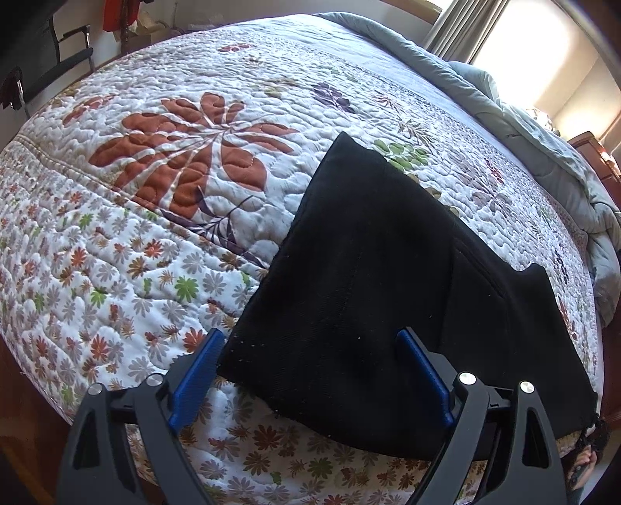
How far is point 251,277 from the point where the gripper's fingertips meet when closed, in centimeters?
4.4

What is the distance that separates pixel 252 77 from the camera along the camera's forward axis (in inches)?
9.36

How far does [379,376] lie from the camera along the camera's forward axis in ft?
0.31

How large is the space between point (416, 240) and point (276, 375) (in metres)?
0.10

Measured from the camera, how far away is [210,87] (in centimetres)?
20.1

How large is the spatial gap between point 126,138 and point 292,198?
16.4 centimetres

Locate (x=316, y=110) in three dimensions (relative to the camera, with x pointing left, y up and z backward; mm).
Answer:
(-7, 174, -230)

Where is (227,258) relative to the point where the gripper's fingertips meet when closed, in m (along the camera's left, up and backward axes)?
(0.049, 0.038, -0.005)

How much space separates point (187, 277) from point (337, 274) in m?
0.08

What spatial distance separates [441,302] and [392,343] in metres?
0.04

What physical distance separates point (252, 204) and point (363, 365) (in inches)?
4.58

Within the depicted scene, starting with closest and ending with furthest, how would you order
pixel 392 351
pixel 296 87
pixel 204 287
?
pixel 392 351 < pixel 204 287 < pixel 296 87

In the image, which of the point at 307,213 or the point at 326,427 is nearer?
the point at 326,427

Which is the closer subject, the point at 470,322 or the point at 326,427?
the point at 326,427

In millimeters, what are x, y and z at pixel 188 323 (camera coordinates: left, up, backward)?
(64, -31, -111)

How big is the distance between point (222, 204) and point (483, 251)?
0.656 ft

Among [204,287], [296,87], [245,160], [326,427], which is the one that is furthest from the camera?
[296,87]

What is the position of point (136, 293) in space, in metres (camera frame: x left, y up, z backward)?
(0.097, -0.016, -0.107)

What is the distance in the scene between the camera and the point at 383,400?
91 millimetres

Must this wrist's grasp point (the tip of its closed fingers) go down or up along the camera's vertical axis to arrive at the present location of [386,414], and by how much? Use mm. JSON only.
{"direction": "down", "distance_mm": 34}

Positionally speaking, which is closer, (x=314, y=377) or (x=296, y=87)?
(x=314, y=377)

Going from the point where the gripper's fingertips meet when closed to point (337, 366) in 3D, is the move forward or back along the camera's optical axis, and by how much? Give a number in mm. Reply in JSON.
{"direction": "back", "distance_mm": 41}

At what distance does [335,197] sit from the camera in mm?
109

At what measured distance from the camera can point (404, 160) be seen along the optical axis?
24.3cm

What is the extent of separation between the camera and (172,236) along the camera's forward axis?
129 millimetres

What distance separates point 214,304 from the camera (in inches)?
4.78

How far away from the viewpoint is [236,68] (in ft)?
0.80
